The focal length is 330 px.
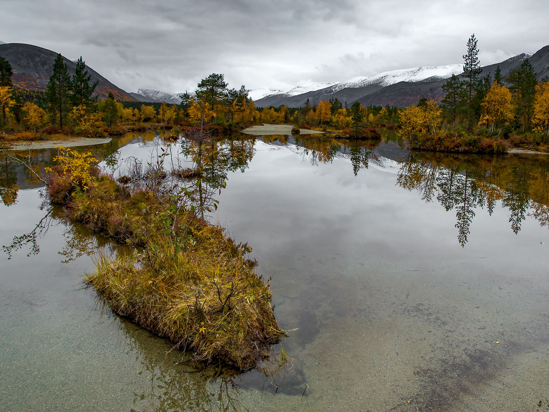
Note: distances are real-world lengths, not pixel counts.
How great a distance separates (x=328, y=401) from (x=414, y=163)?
2345cm

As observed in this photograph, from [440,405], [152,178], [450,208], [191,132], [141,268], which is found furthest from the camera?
[450,208]

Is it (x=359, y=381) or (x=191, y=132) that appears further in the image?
(x=191, y=132)

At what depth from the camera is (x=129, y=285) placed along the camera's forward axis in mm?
5518

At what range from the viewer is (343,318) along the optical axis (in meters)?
5.03

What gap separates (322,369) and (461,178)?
17013mm

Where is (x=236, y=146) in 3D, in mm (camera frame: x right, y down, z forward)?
(-4153, -6484, 36412)

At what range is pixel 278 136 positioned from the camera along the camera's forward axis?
5716 cm

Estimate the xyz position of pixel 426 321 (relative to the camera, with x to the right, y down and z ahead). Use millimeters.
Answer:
(2300, 1740, 4944)

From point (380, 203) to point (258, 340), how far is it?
9488mm

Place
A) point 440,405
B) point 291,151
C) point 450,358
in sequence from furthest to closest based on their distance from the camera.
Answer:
point 291,151, point 450,358, point 440,405

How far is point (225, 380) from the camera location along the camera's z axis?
3.82m

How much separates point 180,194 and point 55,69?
49.1 meters

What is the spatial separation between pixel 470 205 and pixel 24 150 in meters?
35.2

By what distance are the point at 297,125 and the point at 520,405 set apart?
78.3 m

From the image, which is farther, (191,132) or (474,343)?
(191,132)

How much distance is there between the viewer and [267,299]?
5132 mm

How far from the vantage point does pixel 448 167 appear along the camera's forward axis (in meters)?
21.9

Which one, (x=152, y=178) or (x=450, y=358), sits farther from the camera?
(x=152, y=178)

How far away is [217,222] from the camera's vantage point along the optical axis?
9.63 metres

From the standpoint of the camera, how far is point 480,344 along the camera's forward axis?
173 inches

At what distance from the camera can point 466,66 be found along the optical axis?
4478 cm

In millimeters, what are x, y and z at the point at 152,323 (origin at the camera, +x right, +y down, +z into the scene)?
(-1769, 1703, 4908)
